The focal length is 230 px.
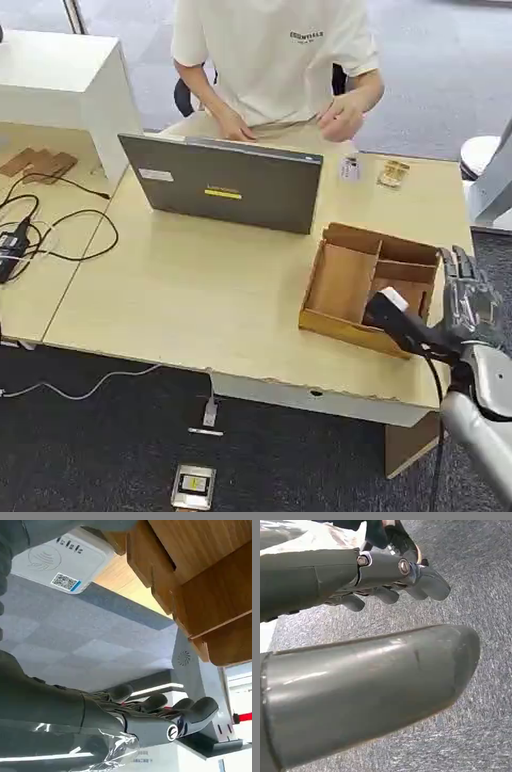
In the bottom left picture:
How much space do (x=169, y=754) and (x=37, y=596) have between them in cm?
266.7

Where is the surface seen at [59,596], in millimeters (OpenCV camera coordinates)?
(-446, -340, 1626)

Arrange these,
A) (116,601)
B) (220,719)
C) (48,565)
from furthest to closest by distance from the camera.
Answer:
(116,601) > (220,719) > (48,565)

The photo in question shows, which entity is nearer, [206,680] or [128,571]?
[128,571]

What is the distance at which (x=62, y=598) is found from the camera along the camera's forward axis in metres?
1.644

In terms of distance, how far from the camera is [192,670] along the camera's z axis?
1271 millimetres

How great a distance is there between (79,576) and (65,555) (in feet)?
0.097

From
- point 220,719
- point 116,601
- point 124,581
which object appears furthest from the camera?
point 116,601

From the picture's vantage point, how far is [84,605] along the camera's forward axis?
1.749 m

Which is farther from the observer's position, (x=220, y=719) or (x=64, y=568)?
(x=220, y=719)

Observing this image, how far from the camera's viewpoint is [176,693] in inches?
137.23

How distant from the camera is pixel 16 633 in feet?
7.022

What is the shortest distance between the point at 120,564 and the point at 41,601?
1.548m

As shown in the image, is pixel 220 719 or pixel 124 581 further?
pixel 220 719

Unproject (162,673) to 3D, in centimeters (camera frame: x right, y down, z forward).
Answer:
(60.9, 45.5, 370.3)

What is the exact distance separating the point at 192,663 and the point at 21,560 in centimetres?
118.5

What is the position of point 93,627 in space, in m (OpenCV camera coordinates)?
(-0.281, -0.167, 2.100)

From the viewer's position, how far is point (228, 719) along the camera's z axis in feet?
4.084

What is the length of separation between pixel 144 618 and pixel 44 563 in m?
1.777

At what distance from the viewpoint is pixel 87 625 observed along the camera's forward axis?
6.775 ft

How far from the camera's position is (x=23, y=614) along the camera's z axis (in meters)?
1.849

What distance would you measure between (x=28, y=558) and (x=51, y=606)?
5.278 ft

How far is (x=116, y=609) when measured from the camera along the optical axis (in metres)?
1.820
